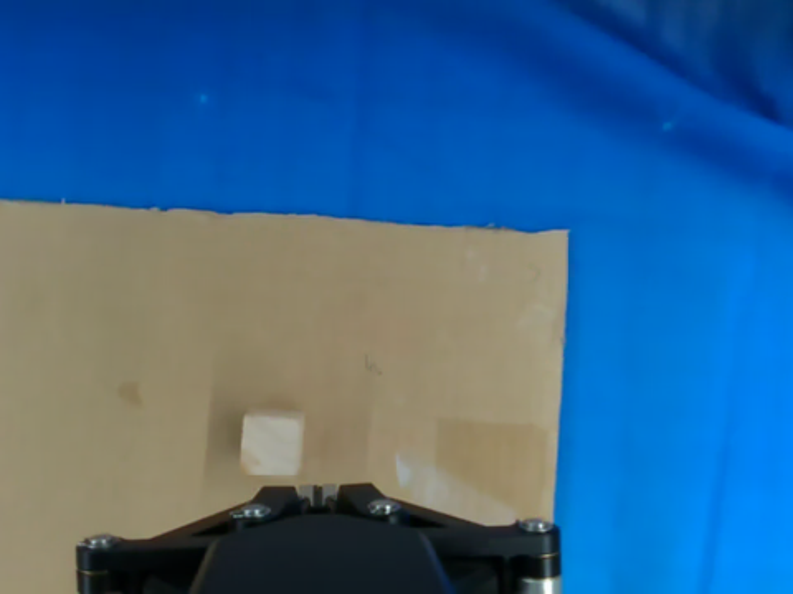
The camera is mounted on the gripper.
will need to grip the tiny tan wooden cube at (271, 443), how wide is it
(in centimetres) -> 3.1 cm
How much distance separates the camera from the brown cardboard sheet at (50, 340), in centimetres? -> 42.8 cm
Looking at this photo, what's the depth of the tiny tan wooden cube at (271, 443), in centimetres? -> 39.0 cm
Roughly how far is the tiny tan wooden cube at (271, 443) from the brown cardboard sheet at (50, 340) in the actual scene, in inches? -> 5.7 in
